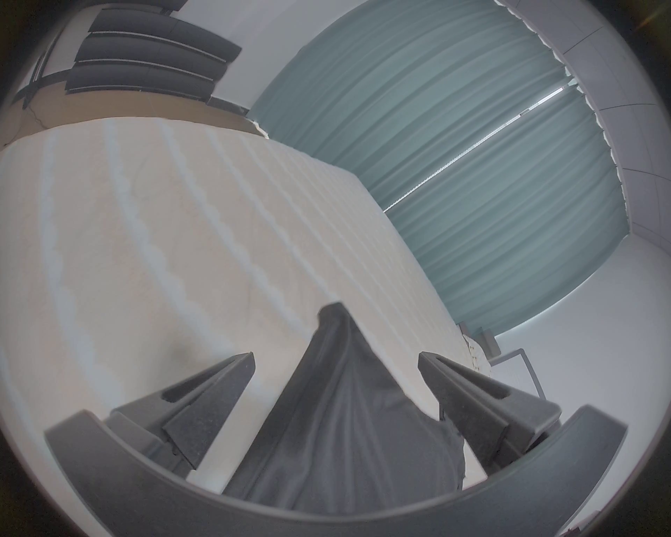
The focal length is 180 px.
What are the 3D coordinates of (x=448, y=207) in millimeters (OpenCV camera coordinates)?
(853, -458, 1184)

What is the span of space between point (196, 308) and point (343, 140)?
157.6 centimetres

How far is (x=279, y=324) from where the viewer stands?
16.5 cm

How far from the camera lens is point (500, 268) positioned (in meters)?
1.207

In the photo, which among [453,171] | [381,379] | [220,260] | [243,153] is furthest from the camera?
[453,171]

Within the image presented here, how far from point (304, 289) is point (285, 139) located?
1.782m

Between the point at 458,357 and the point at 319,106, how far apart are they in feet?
6.605

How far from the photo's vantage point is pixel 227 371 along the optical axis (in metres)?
0.069

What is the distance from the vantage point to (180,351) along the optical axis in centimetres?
9.1

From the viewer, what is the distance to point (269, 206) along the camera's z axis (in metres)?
0.249

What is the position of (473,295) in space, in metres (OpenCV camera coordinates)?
(1.253, 0.246, 1.385)

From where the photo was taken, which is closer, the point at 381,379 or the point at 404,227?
the point at 381,379

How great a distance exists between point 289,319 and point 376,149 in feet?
4.790

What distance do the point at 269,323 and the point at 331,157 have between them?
154.1 centimetres

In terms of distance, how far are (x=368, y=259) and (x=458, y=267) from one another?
1.308 metres

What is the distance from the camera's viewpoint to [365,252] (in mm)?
442

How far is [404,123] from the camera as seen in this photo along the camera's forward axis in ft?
3.518

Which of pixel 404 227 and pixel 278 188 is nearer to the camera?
pixel 278 188

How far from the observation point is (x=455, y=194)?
113.4cm

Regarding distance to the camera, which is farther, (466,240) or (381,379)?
(466,240)

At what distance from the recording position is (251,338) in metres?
0.137

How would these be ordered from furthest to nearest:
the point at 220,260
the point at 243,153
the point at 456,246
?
the point at 456,246 → the point at 243,153 → the point at 220,260

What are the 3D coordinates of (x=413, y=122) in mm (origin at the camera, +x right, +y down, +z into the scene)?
(580, -1075, 1047)
